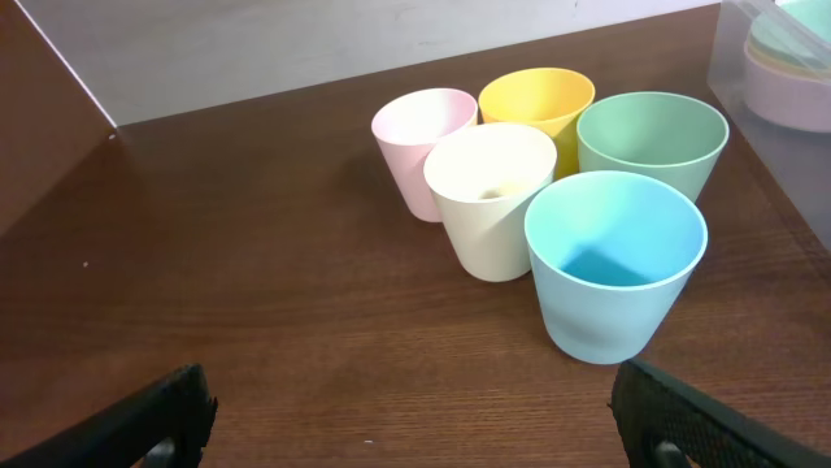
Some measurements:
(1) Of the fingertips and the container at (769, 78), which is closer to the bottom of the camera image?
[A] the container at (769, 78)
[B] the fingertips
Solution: B
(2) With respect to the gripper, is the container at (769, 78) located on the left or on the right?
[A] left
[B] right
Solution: B
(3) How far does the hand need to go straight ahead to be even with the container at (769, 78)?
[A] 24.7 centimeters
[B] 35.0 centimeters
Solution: A
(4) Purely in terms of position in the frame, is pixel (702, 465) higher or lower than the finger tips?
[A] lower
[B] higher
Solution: A
